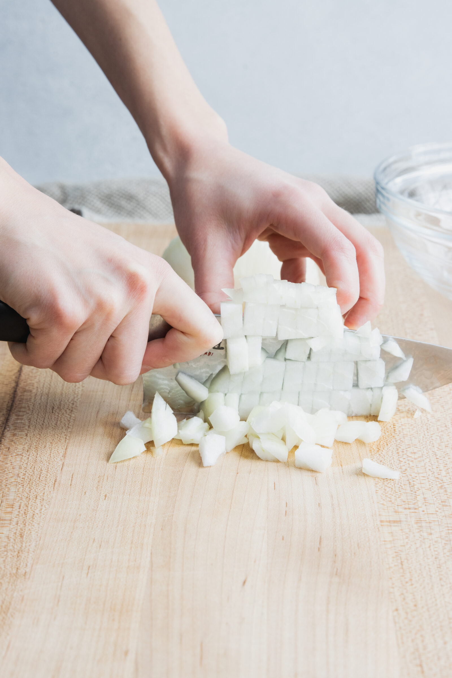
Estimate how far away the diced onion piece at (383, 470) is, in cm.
61.5
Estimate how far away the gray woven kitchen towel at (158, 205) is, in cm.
91.6
